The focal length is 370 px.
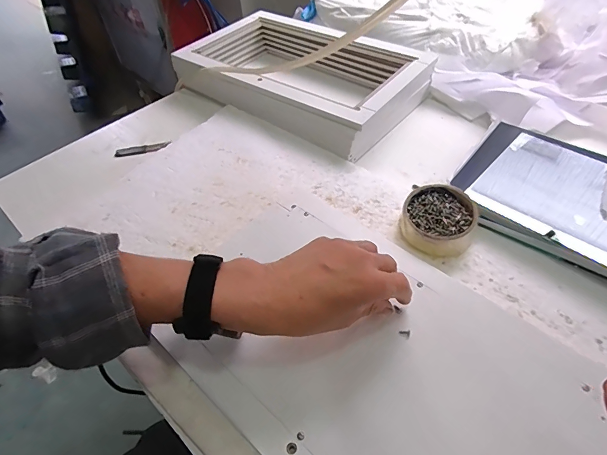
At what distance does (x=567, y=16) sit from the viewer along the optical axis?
2.149 ft

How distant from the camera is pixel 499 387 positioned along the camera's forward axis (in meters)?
0.342

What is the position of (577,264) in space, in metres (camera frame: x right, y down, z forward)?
(0.307, 0.041, 0.419)

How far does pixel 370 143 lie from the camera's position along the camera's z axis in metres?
0.607

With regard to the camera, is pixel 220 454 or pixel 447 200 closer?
pixel 220 454

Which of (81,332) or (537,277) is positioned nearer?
(81,332)

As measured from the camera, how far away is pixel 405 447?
314 mm

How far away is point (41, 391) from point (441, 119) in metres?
1.428

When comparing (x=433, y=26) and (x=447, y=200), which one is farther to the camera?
(x=433, y=26)

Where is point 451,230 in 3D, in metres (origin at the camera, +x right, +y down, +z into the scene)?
(0.169, 0.003, 0.426)

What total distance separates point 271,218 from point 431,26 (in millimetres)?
514

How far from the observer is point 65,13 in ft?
6.458

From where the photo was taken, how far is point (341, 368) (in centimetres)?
35.4

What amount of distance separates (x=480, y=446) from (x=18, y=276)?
0.379 m

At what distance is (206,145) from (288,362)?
15.72 inches

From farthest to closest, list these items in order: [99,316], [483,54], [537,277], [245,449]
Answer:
[483,54], [537,277], [245,449], [99,316]

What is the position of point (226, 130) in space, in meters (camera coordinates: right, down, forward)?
(-0.130, -0.165, 0.633)

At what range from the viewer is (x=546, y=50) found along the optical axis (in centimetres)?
70.8

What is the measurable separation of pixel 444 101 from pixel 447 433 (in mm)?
572

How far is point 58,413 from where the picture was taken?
3.786ft

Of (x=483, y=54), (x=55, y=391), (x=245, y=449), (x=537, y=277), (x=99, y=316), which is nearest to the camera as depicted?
(x=99, y=316)

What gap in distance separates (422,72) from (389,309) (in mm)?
453

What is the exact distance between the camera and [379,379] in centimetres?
34.8
